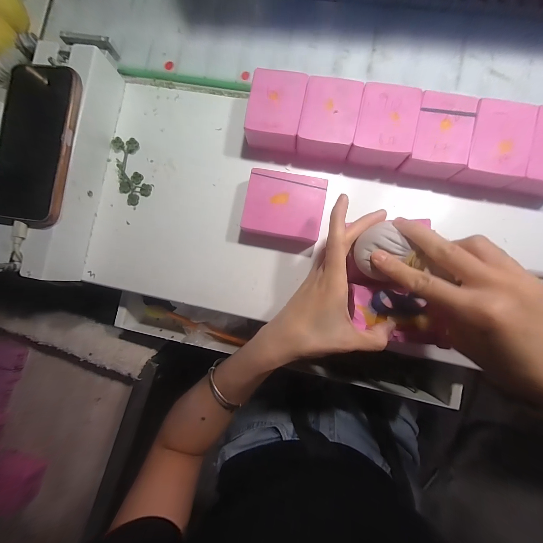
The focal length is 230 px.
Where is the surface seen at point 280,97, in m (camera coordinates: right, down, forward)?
(0.010, -0.179, 0.241)

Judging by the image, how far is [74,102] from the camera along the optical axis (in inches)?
9.38

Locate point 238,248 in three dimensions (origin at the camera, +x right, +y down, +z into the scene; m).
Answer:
(-0.039, -0.027, 0.273)

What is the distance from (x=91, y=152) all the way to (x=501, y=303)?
39.3cm

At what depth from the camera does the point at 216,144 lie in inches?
11.19

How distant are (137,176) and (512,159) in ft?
1.306

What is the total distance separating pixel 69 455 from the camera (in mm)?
380

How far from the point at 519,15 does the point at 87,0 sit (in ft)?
1.666

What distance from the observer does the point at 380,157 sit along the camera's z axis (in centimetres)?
24.6

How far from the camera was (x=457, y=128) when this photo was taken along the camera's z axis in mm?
229

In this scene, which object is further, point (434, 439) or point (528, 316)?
point (434, 439)

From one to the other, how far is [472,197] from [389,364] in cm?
22.9

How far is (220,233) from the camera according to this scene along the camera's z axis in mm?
276

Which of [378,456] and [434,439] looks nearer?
[378,456]

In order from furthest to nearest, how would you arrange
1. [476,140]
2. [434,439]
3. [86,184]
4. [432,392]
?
1. [434,439]
2. [432,392]
3. [86,184]
4. [476,140]

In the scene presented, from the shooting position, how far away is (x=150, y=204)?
0.282 meters

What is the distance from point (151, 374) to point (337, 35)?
493 millimetres

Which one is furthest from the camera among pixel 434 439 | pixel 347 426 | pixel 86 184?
pixel 434 439

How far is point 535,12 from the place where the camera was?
258mm

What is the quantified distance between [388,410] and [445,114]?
0.394 m

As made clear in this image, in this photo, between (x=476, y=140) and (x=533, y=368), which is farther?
(x=476, y=140)

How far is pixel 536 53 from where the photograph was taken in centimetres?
24.9

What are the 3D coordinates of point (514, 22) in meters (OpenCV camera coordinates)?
(0.268, -0.275, 0.258)
